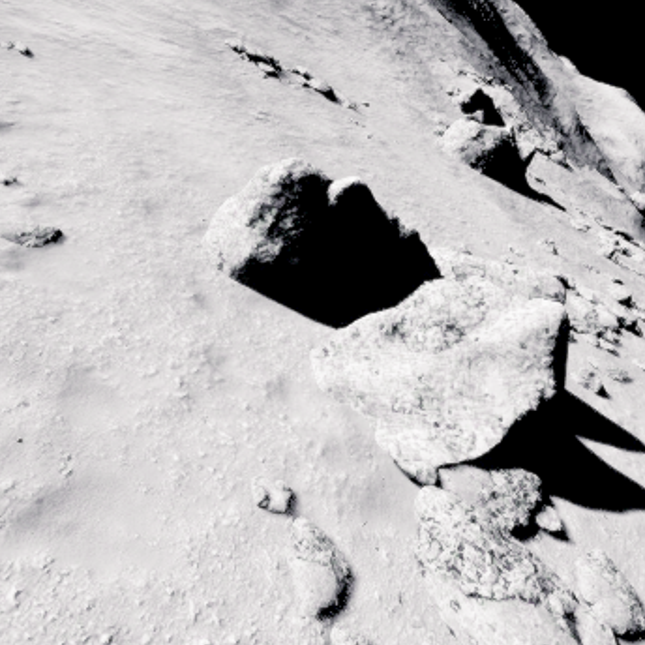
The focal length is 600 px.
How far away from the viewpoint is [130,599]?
5.59 metres

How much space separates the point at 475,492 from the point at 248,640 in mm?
4152

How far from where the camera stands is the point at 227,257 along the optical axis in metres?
10.8

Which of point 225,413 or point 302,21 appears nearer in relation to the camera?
point 225,413

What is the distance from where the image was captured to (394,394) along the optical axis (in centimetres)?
972

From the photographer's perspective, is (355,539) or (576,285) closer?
(355,539)

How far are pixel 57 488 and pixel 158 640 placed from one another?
1.83 m

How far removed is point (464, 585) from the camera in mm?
7371

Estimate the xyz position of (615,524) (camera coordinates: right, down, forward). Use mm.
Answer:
(4520, 3142, 10193)

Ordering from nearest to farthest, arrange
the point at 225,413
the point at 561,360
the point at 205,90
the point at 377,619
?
the point at 377,619
the point at 225,413
the point at 561,360
the point at 205,90

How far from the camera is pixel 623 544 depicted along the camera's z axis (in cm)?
986

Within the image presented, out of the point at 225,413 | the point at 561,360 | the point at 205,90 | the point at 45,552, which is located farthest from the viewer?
the point at 205,90

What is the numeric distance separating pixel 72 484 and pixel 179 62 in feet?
60.2

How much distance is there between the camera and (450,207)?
22.3 m

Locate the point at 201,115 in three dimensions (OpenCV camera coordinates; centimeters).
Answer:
(-365, -616, 1724)

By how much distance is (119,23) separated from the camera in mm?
20685

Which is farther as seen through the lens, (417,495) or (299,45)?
(299,45)

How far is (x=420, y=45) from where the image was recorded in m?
61.8

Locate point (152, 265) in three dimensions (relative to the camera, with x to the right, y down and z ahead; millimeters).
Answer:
(-2944, -994, 9958)

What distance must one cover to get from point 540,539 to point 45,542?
265 inches

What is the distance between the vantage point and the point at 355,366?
9.93 meters

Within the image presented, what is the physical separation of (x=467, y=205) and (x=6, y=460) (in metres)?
20.8

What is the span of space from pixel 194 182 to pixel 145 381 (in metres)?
6.74
